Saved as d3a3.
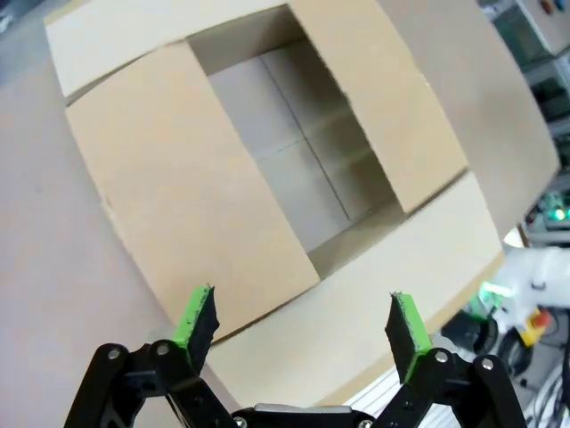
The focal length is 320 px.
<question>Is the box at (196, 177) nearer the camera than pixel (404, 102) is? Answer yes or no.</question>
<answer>yes</answer>
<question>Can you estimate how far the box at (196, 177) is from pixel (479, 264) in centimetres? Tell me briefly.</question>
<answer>Best guess: 30.9 cm.</answer>
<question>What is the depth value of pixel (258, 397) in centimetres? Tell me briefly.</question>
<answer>Looks like 24.8 cm.</answer>
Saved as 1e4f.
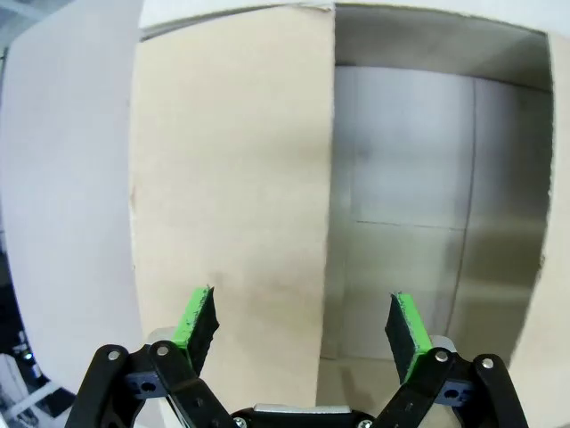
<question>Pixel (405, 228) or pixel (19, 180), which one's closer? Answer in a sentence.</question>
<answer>That's pixel (405, 228).</answer>
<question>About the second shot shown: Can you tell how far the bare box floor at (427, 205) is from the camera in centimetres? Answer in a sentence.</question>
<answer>Its depth is about 21.0 cm.</answer>
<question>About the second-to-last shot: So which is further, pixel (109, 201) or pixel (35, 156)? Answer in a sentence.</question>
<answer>Pixel (35, 156) is the farther one.</answer>
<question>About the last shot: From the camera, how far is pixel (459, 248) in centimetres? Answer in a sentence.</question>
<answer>I'd estimate 21.1 cm.</answer>
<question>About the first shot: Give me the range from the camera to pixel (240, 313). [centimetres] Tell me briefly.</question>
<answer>Close to 24.5 cm.</answer>
